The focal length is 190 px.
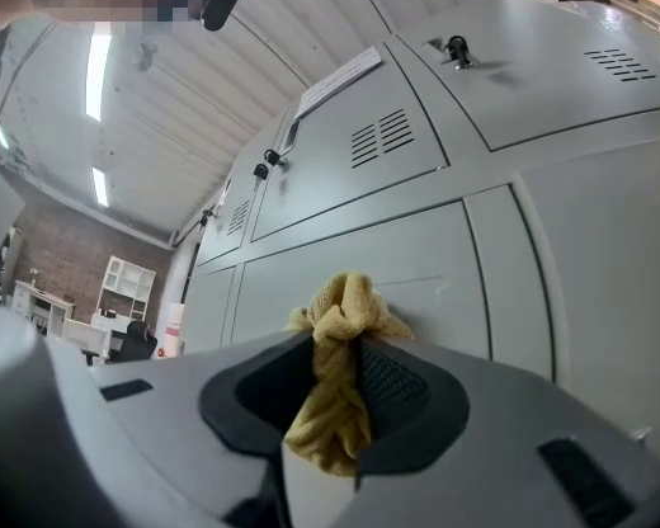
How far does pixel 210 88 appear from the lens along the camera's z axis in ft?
3.41

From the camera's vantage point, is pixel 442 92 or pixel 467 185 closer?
pixel 467 185

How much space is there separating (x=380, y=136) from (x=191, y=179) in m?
2.89

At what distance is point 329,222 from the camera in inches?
6.94

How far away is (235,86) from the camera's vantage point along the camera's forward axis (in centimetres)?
106.4

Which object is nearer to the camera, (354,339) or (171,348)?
(354,339)

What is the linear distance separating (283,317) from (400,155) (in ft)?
0.60

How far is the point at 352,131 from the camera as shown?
20.0cm

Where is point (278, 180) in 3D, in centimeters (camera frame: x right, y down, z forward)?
(-8.2, -13.0, 28.0)

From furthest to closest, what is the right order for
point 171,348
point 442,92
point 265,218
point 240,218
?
1. point 171,348
2. point 240,218
3. point 265,218
4. point 442,92

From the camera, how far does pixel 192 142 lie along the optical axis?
1.55 m

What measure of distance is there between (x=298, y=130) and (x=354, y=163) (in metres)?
0.21

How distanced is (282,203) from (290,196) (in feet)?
0.05

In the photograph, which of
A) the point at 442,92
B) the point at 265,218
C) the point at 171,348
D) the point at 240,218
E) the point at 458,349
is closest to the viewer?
the point at 458,349

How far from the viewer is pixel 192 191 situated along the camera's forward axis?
7.619ft

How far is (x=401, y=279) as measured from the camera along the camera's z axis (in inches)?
4.65

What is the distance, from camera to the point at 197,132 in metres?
1.44

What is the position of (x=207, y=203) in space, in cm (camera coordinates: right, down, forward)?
(-174.6, -81.4, 238.4)

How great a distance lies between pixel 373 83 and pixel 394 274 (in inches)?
11.31

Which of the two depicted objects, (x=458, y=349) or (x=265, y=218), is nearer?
(x=458, y=349)

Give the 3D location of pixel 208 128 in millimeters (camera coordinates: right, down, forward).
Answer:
(-1201, -1271, 1420)

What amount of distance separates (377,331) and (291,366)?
5.0 centimetres

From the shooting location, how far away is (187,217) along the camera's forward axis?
119.02 inches
